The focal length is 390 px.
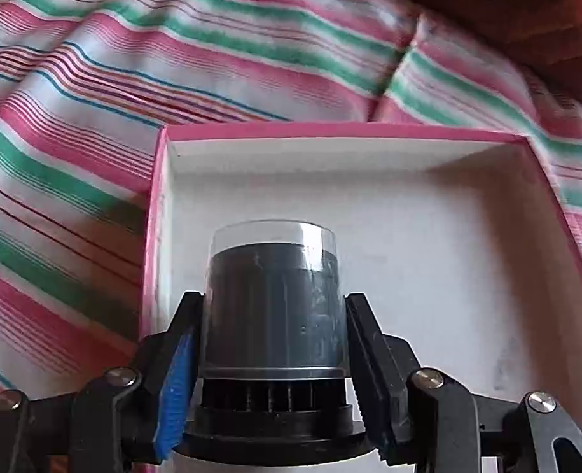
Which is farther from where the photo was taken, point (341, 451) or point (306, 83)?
point (306, 83)

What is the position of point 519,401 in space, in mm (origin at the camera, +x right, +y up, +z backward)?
(103, -76, -143)

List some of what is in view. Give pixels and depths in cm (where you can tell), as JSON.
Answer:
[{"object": "pink-rimmed box", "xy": [467, 265], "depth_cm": 17.2}, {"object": "clear cover", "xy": [276, 303]}]

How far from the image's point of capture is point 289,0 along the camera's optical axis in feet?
0.837

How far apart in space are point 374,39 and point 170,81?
14.4 cm

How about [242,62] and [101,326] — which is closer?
[101,326]

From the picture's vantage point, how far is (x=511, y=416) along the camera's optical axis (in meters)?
0.070

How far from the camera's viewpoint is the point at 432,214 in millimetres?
182

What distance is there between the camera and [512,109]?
9.39 inches

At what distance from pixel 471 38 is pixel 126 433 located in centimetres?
34.2

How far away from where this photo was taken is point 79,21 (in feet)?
0.719

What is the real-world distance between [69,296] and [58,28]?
208 mm

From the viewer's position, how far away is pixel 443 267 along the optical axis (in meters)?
0.170

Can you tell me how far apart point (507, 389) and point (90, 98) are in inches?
10.39

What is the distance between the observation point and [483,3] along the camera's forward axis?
242 mm

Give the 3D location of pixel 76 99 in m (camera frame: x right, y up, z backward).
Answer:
(-0.125, 0.078, -0.192)

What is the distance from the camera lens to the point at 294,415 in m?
0.084
